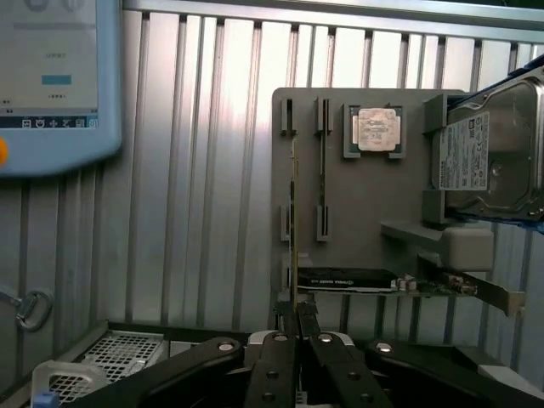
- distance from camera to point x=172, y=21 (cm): 35.5
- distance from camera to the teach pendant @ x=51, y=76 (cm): 32.4
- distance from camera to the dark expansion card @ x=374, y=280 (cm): 28.7
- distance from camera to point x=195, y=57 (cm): 35.7
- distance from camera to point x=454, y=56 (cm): 35.9
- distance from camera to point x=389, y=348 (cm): 9.9
